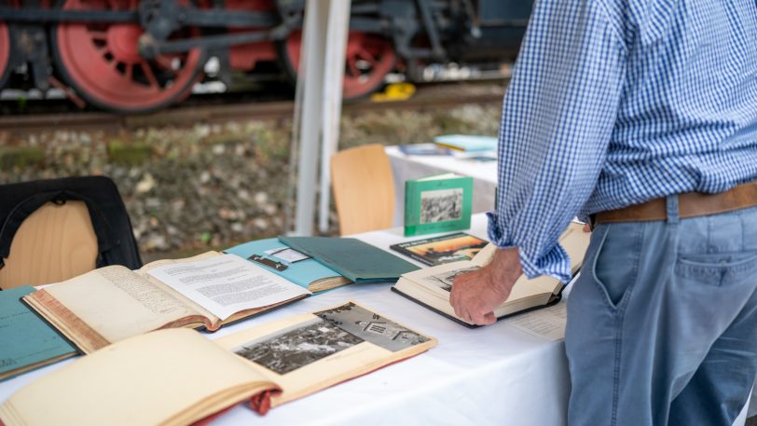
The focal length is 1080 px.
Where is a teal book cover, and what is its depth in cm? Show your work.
Position in the image: (351, 257)
Edges: (279, 237), (417, 268)
Span in the image = sqrt((417 - 279)^2 + (268 - 237)^2) = 141 px
Actual span ≈ 32.0 cm
Distance = focal length * actual span / span in the image = 1080 * 32.0 / 141 = 245.1 cm
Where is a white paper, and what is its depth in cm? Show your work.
Position in the image: (227, 284)
Edges: (147, 271), (309, 294)
Span in the image = sqrt((309 - 147)^2 + (294 - 271)^2) = 164 px
Actual span ≈ 33.7 cm
Distance = focal length * actual span / span in the image = 1080 * 33.7 / 164 = 221.9 cm
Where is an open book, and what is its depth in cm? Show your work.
Position in the image: (160, 296)
Edges: (32, 308), (303, 288)
Span in the image = sqrt((303 - 32)^2 + (308 - 288)^2) = 272 px
Actual span ≈ 53.7 cm
Distance = focal length * actual span / span in the image = 1080 * 53.7 / 272 = 213.2 cm
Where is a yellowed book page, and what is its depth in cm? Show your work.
Position in the image: (325, 349)
Edges: (217, 343), (433, 339)
Span in the image = sqrt((433 - 217)^2 + (343 - 339)^2) = 216 px
Actual span ≈ 39.6 cm
Distance = focal length * actual span / span in the image = 1080 * 39.6 / 216 = 198.0 cm
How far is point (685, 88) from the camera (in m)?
1.845
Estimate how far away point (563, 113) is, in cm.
178.5
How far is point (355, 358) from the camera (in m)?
1.927
